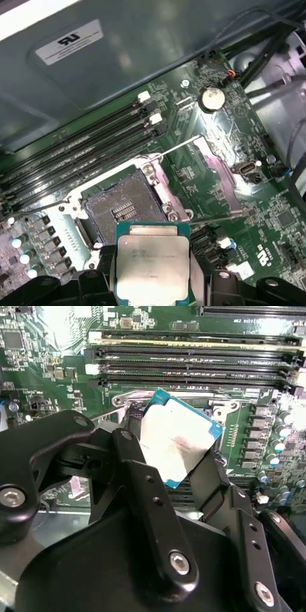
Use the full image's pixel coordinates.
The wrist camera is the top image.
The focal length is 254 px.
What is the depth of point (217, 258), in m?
0.21
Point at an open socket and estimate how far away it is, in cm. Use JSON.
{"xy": [124, 204], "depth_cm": 21.7}
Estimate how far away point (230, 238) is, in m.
0.22
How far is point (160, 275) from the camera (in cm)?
14.8
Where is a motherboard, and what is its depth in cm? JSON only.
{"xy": [279, 216], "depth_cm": 22.0}
